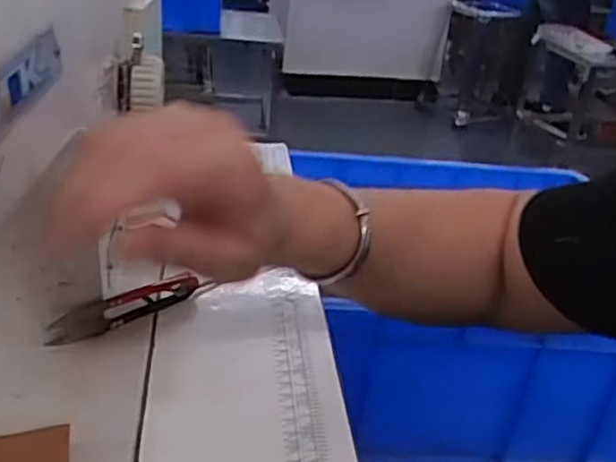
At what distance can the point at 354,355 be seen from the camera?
64.0 cm

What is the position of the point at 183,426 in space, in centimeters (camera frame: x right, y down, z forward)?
(-6.6, 10.4, 36.7)

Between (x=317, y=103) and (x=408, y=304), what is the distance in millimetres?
2472

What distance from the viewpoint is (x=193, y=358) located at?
413 millimetres

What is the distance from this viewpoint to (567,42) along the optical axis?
2.374 metres

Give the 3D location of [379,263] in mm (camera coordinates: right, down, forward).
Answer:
(42, 19, 413)

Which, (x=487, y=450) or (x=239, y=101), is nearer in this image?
(x=487, y=450)

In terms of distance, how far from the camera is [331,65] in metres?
2.910

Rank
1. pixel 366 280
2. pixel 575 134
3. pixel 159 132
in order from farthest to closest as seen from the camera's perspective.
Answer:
pixel 575 134, pixel 366 280, pixel 159 132

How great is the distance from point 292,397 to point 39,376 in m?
0.141

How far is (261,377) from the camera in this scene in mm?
408

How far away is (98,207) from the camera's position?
0.253 meters

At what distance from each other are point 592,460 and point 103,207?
2.068 feet

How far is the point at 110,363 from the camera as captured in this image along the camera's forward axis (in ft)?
1.330

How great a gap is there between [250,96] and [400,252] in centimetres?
228.4

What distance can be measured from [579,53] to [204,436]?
2.318 m

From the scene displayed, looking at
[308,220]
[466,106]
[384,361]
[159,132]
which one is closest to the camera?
[159,132]

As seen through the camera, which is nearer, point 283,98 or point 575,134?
point 575,134

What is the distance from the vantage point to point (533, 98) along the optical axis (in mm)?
2734

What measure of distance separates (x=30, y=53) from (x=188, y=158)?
2.78 inches

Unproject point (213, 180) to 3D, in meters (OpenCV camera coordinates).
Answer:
(-0.037, -0.020, 0.270)

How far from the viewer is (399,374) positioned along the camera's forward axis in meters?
0.653
